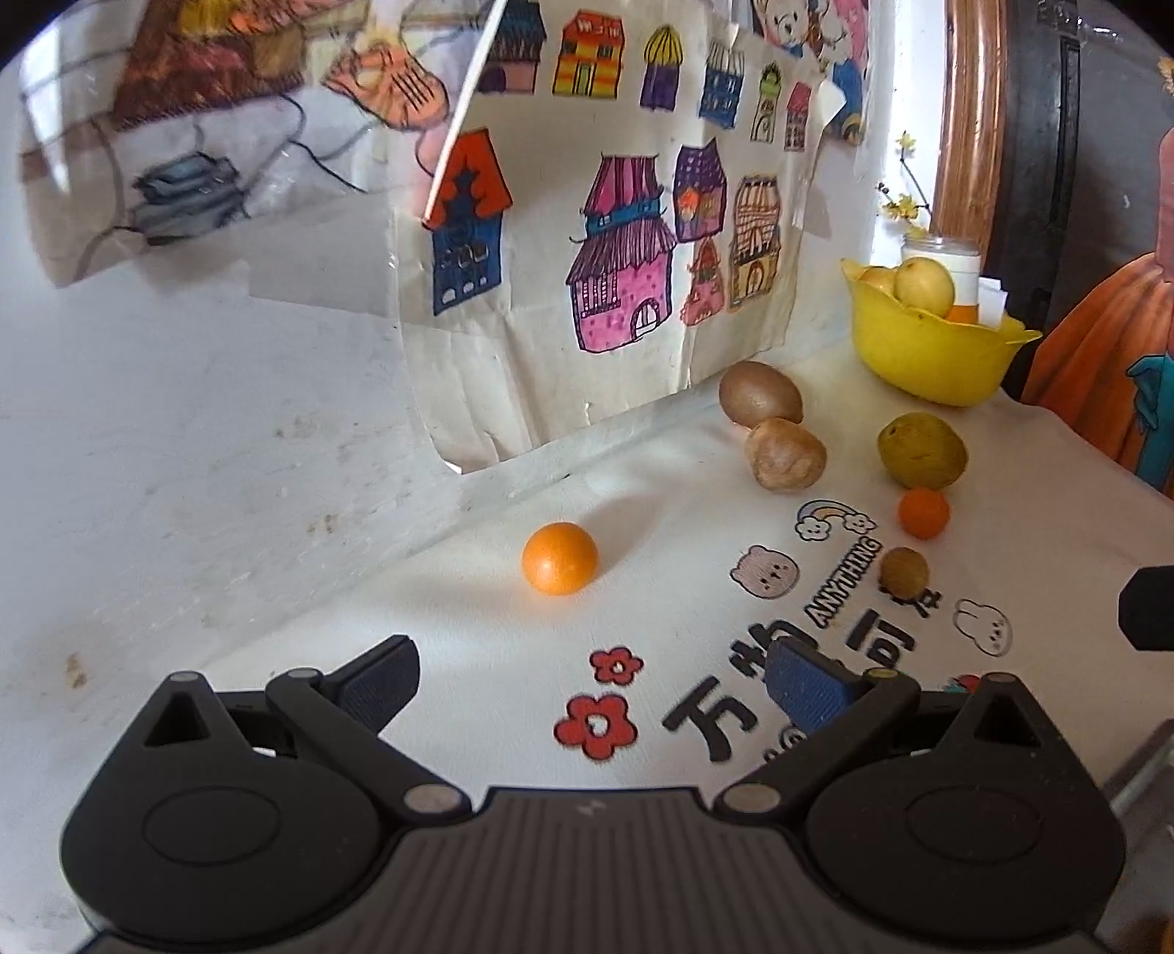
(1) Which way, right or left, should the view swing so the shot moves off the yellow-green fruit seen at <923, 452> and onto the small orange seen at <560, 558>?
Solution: left
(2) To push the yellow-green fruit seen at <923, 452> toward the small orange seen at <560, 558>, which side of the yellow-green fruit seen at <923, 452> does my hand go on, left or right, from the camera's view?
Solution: right
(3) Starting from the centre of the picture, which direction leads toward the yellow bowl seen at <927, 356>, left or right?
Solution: right
